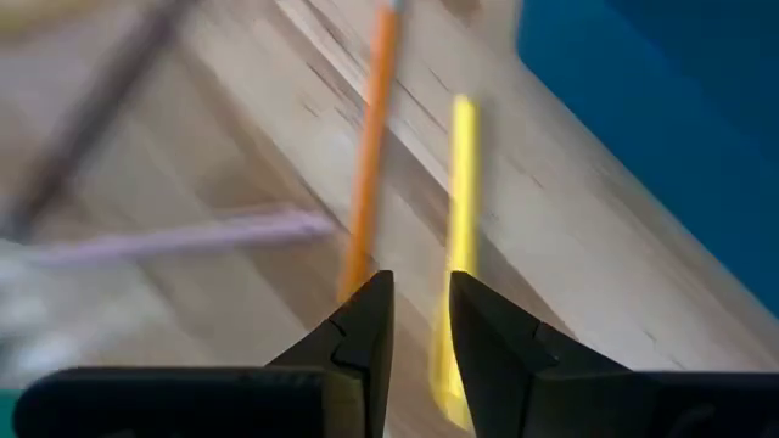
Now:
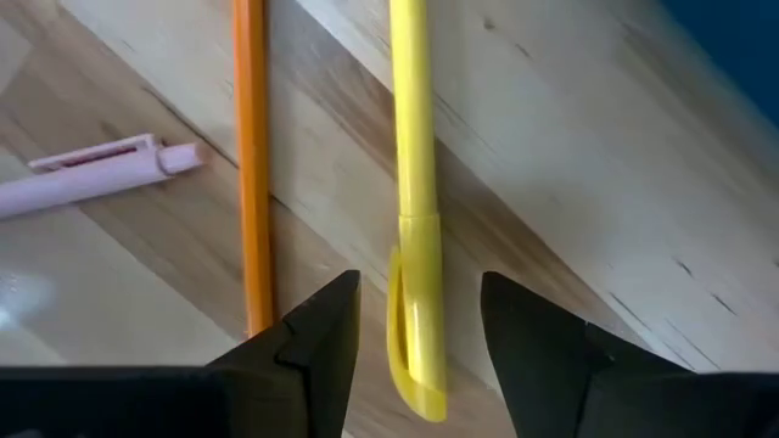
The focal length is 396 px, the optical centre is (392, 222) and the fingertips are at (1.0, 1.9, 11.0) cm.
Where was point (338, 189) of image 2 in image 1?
[410, 253]
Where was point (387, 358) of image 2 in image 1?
[428, 376]
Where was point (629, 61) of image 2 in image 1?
[601, 191]
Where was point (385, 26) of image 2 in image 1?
[448, 157]
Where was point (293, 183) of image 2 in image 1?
[382, 247]
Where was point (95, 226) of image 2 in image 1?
[249, 263]
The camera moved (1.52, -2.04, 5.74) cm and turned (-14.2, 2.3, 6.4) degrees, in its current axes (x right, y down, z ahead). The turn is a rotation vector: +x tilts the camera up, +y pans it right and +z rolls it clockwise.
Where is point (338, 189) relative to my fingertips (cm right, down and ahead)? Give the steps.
In image 1: (410, 253)
Lens distortion: small
Without the rotation = (410, 253) rotated by (14.2, -2.3, -6.4) degrees = (392, 153)
Disparity in x = 392 - 338 = 54 px
Pixels from centre = 392 - 392 = 0 px
Depth = (focal length * move right - pixels from centre * move ahead) / disparity = (396 * 1.52 - 0 * 5.74) / 54 = (601.92 - 0) / 54 = 601.92 / 54 = 11.1 cm
Right of the camera = (x - centre x) * depth / focal length = (338 - 392) * 11.1 / 396 = -1.5 cm
Down from the camera = (y - centre y) * depth / focal length = (189 - 222) * 11.1 / 396 = -0.9 cm
Offset = (right, down, depth) - fingertips = (-1.5, -0.9, 11.1) - (1.0, 1.9, 11.0) = (-2.5, -2.8, 0.1) cm
Is that point where the fingertips would close? no
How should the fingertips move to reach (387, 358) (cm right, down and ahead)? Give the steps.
In image 1: (428, 376)
Lens distortion: small
Without the rotation = (428, 376) rotated by (14.2, -2.3, -6.4) degrees = (421, 267)
Disparity in y = 267 - 358 = -91 px
Pixels from centre = 267 - 222 = 45 px
Depth = (focal length * move down - pixels from centre * move ahead) / disparity = (396 * (-2.04) - 45 * 5.74) / (-91) = (-807.84 - 258.3) / (-91) = -1066.14 / (-91) = 11.7 cm
Right of the camera = (x - centre x) * depth / focal length = (387 - 392) * 11.7 / 396 = -0.1 cm
Down from the camera = (y - centre y) * depth / focal length = (358 - 222) * 11.7 / 396 = 4.0 cm
Offset = (right, down, depth) - fingertips = (-0.1, 4.0, 11.7) - (1.0, 1.9, 11.0) = (-1.1, 2.1, 0.7) cm
Is that point where the fingertips would close? no
